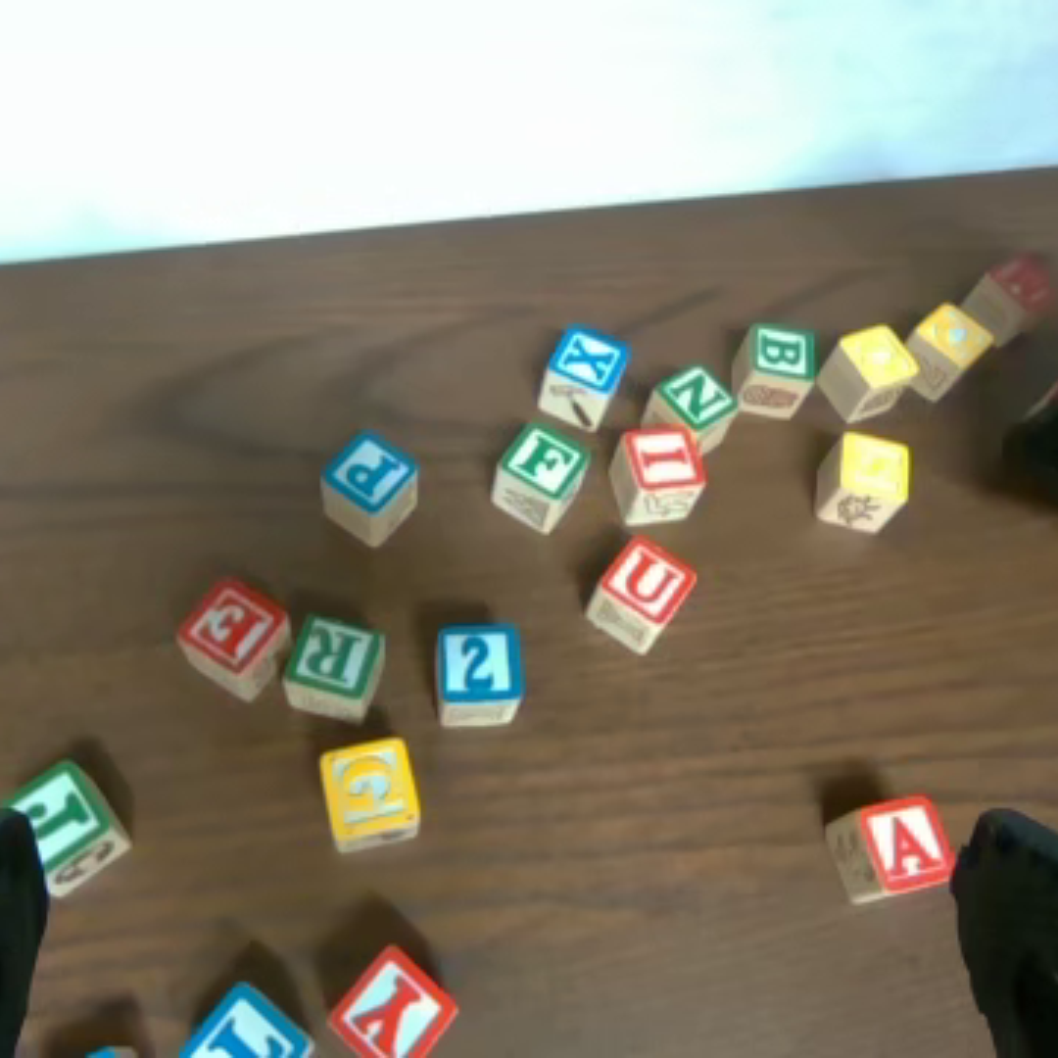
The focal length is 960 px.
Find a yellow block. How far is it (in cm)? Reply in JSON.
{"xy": [371, 792], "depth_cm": 32.9}
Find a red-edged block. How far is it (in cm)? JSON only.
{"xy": [233, 633], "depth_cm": 35.1}
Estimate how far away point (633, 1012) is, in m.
0.33
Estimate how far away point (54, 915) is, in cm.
32.8
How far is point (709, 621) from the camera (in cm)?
40.6
